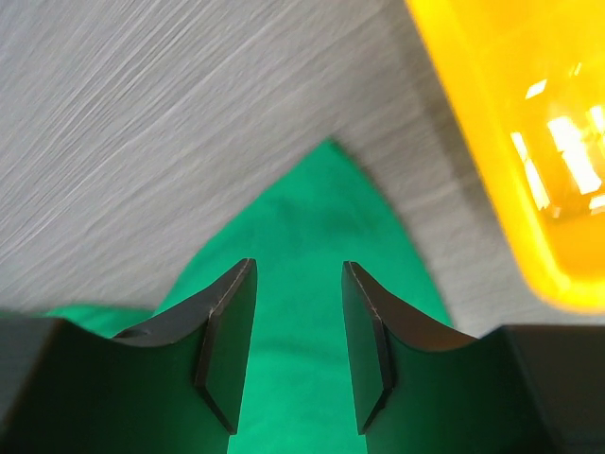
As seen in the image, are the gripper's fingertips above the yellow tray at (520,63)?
No.
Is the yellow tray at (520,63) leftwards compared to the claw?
No.
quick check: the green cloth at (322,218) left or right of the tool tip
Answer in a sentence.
To center on the green cloth at (322,218), the arm must translate right.
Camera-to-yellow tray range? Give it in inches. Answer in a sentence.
In this image, the depth of the yellow tray is roughly 7 in.
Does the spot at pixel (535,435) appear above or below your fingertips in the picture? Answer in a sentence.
The spot at pixel (535,435) appears below the fingertips in the picture.
